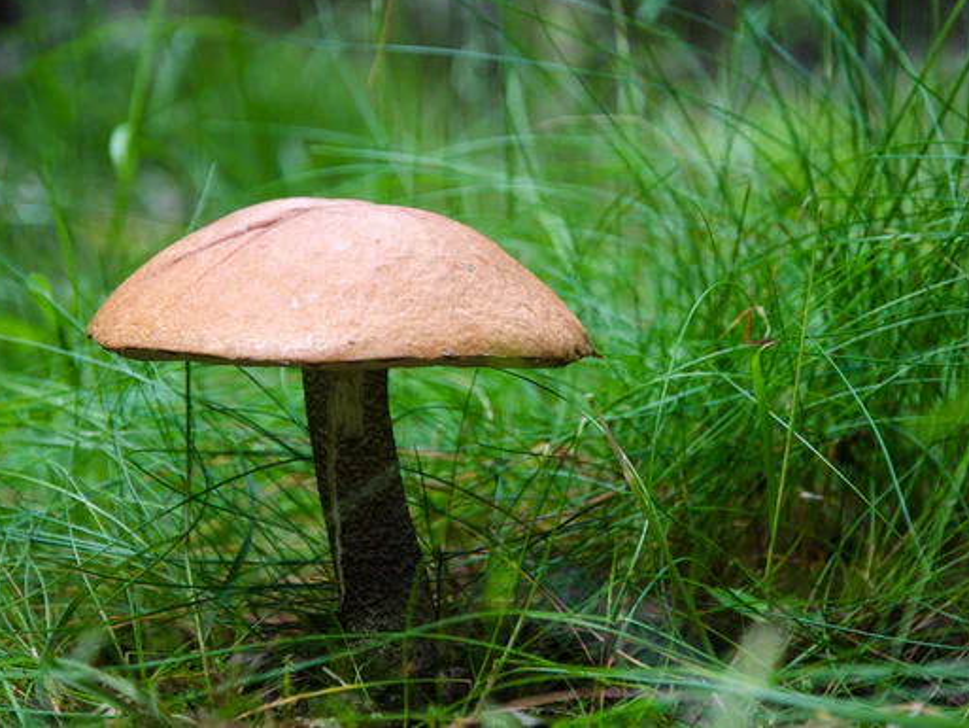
the depth at the brown mushroom cap seen at (339, 294)? -> Around 361 millimetres
How far does the camera sit from the surface at (735, 409)? -> Around 482 millimetres
Now find how far the brown mushroom cap seen at (339, 294) is from the surface at (295, 244). -> Around 25 millimetres
Tell me by how much the surface at (357, 460) is farther from the camera than the surface at (456, 292). -> Around 58 millimetres
How far do you reckon the speckled stem seen at (367, 509) is from the surface at (456, 292)? -> Around 92 millimetres
What's the distance from my viewpoint to the speckled stem seen at (367, 509)? -> Around 431 millimetres
